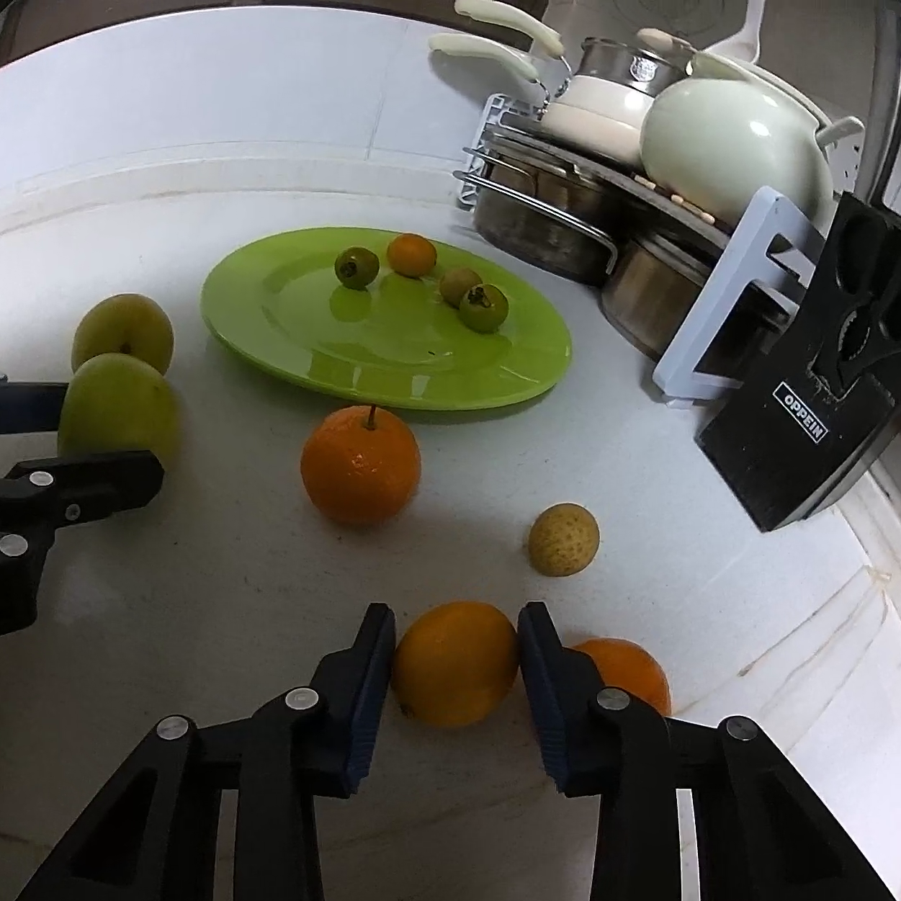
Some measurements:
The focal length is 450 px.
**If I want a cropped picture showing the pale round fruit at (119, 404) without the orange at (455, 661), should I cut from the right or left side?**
right

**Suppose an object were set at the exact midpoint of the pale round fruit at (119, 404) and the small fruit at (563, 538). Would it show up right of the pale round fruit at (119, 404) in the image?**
yes

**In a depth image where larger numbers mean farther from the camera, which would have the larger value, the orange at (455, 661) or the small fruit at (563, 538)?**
the small fruit

